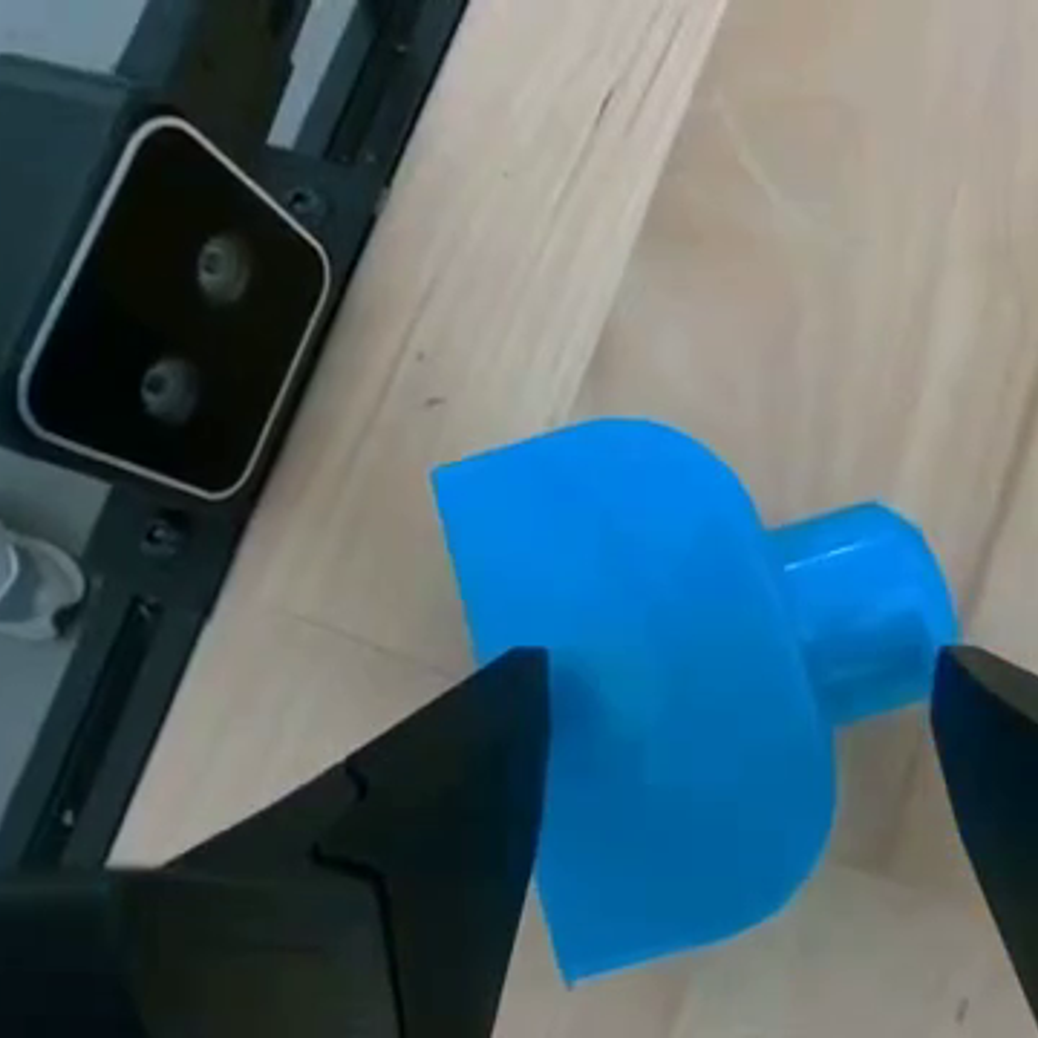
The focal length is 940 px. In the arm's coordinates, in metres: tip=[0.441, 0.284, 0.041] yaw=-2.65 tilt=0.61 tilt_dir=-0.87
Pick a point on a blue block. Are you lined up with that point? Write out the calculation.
Blue block: at (647, 679)
Where the gripper would land, going straight down: (739, 685)
Gap right in the image ≈ -0.010 m
Gap up in the image ≈ 0.000 m
Image right, in the arm's axes = (cos(yaw), sin(yaw)) = (cos(-2.65), sin(-2.65)) = (-0.882, -0.472)
Image up, in the arm's axes = (-sin(yaw), cos(yaw)) = (0.472, -0.882)
Move = gap right × image right + gap up × image up = -0.010 × (-0.882, -0.472) + 0.000 × (0.472, -0.882) = (0.009, 0.005) m
Goal = tip + move = (0.441, 0.284) + (0.009, 0.005) = (0.450, 0.289) m
Distance to move = √(0.009² + 0.005²) = 0.010 m
Lined up (within 0.02 m)? 0.010 < 0.02, so yes
